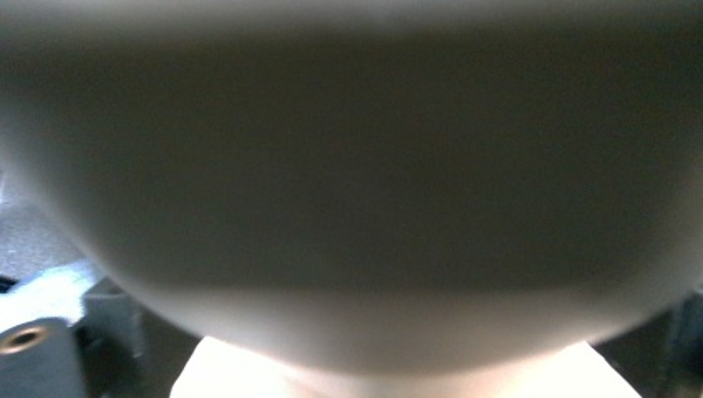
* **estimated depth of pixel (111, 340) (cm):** 6.7
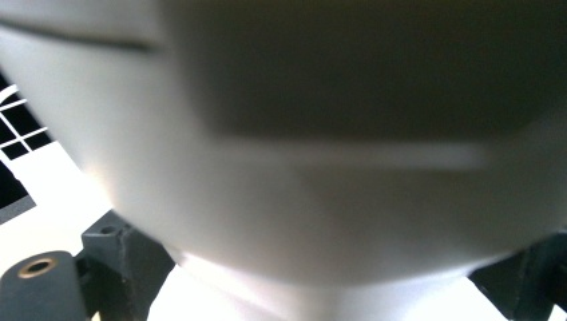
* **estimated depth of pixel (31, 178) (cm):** 20.5
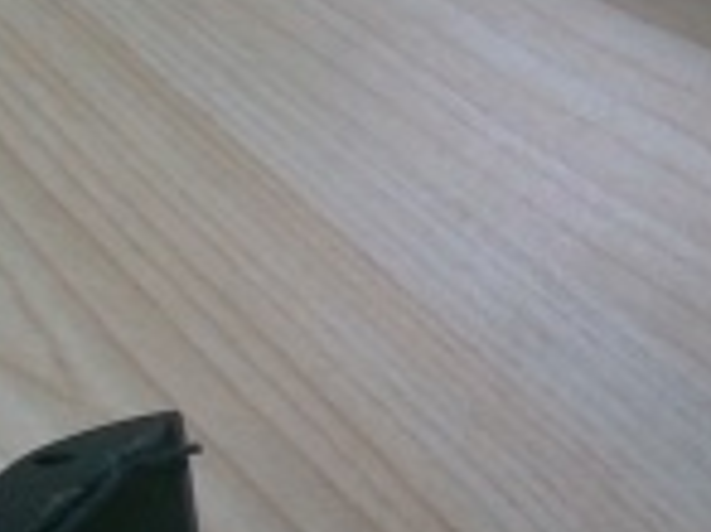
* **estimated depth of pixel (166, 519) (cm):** 8.1
